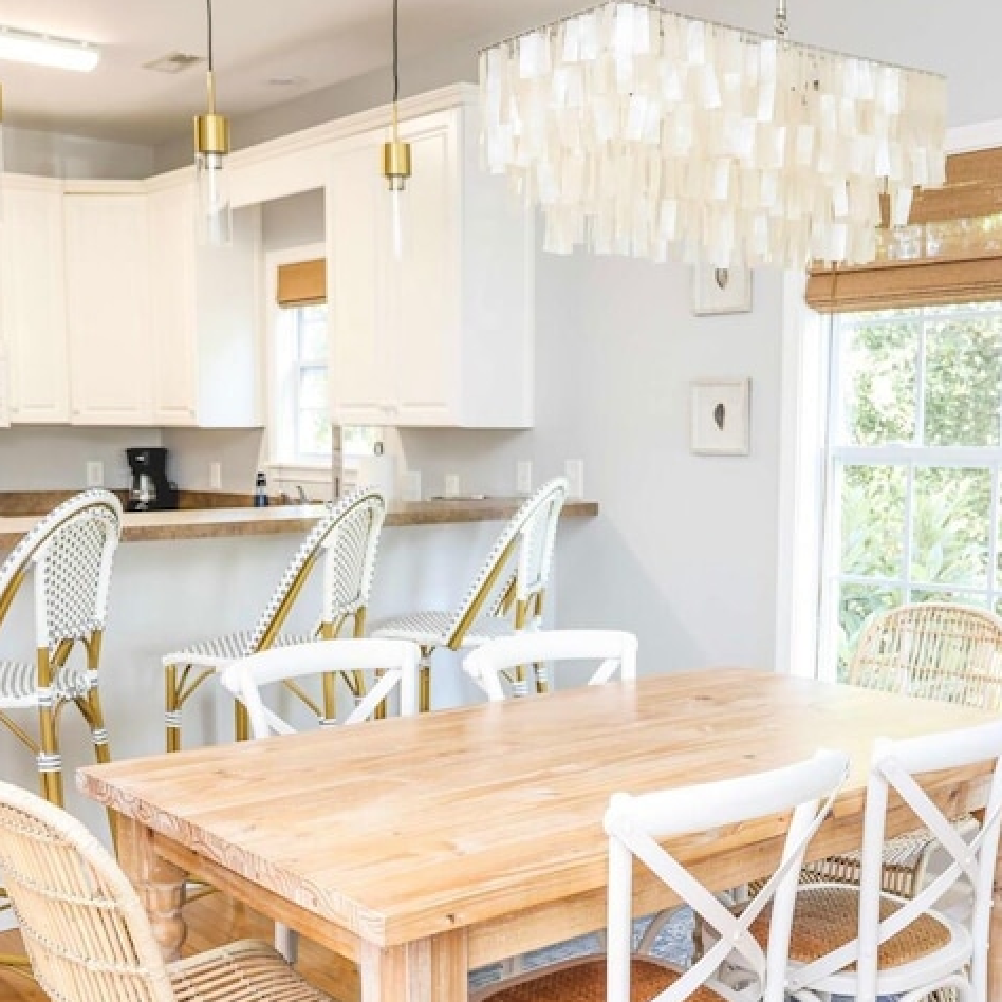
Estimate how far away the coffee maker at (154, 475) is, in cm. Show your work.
Edges: (151, 446), (151, 511)
Physical size ≈ 32.5 cm
Apparent size = 511 − 446 = 65 px
Focal length ≈ 1350 px
Distance from the camera = focal length × physical size ÷ apparent size = 1350 × 32.5 ÷ 65 = 675.0 cm
